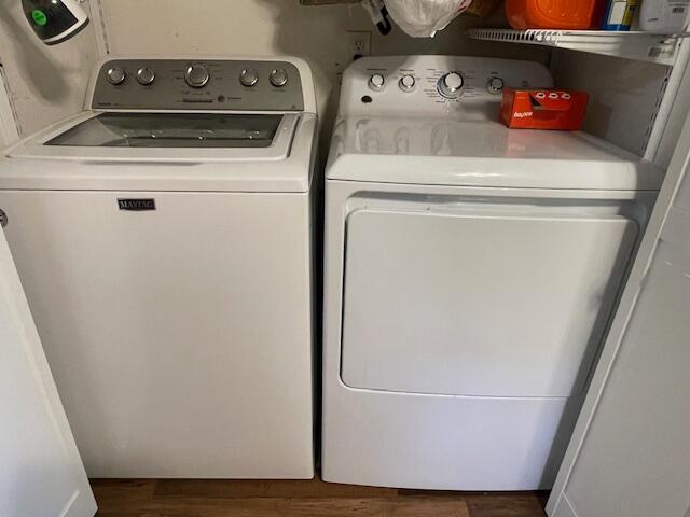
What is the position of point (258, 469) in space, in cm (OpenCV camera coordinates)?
(-24, 58, 136)

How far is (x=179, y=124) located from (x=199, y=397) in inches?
29.3

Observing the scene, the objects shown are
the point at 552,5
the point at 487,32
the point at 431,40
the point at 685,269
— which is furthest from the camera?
the point at 431,40

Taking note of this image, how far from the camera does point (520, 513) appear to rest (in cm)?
135

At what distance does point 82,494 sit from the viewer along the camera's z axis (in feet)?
3.95

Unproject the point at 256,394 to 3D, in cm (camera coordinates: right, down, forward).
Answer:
(-22, 34, 122)

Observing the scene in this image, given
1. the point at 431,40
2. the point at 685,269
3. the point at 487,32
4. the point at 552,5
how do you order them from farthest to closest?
the point at 431,40
the point at 487,32
the point at 552,5
the point at 685,269

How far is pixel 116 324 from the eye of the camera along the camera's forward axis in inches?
43.5

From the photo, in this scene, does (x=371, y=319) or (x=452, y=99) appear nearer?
(x=371, y=319)

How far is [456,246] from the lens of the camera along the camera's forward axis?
3.31 ft

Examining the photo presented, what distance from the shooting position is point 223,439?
1301 mm

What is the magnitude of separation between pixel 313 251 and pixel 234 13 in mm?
863

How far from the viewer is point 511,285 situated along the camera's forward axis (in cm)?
104

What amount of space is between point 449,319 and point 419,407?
0.27 meters

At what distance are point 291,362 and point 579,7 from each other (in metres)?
1.02

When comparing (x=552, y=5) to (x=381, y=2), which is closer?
(x=552, y=5)

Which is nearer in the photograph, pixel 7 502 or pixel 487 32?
pixel 7 502

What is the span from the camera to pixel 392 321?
1.11 metres

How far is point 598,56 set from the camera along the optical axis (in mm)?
1233

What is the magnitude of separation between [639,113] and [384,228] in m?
0.60

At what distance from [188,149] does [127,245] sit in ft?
0.76

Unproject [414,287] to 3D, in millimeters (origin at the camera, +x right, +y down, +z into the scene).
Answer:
(150, 62, 1060)

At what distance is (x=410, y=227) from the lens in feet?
3.25
